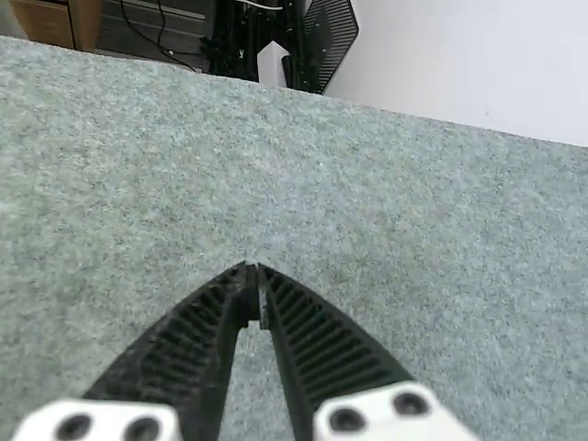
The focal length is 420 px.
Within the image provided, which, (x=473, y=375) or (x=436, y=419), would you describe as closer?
(x=436, y=419)

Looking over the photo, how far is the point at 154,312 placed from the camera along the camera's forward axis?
0.637 ft

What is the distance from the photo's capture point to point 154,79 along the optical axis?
252 mm

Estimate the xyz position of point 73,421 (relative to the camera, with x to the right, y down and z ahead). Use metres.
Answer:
(-0.037, 0.036, 0.072)

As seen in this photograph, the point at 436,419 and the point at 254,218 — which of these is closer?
the point at 436,419

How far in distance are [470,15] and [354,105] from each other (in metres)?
0.35

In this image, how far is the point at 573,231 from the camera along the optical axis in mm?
293

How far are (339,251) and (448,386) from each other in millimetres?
89

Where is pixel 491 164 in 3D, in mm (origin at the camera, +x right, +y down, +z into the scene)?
(145, -36, 301)

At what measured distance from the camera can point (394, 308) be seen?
228mm

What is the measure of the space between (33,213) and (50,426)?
15.8 centimetres

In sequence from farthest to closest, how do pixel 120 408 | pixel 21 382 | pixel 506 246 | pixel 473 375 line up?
pixel 506 246
pixel 473 375
pixel 21 382
pixel 120 408

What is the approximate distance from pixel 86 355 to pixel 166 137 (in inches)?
4.73

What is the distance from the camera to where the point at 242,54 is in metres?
1.06

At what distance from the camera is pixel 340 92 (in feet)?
2.85

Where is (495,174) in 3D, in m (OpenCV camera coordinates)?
(0.146, -0.029, 0.297)

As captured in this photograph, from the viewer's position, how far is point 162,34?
1123 millimetres

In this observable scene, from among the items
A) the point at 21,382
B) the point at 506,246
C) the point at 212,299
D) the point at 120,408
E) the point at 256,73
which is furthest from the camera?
the point at 256,73

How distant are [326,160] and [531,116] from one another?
1.006 ft

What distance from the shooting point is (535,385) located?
9.07 inches

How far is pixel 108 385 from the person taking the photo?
0.08 m

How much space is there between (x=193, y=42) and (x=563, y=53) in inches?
37.32

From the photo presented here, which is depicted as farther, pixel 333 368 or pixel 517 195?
pixel 517 195
